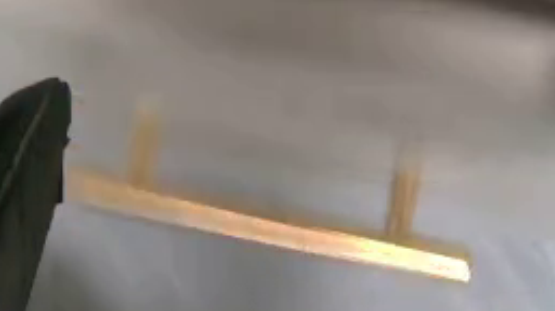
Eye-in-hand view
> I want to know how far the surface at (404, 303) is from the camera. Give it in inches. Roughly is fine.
26
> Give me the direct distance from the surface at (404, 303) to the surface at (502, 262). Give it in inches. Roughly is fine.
4
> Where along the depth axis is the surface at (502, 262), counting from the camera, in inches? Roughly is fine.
27
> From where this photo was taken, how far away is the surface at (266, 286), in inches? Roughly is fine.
26
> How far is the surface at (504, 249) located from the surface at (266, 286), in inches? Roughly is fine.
9
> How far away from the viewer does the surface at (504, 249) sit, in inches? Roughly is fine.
27
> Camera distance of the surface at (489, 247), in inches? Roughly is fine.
27
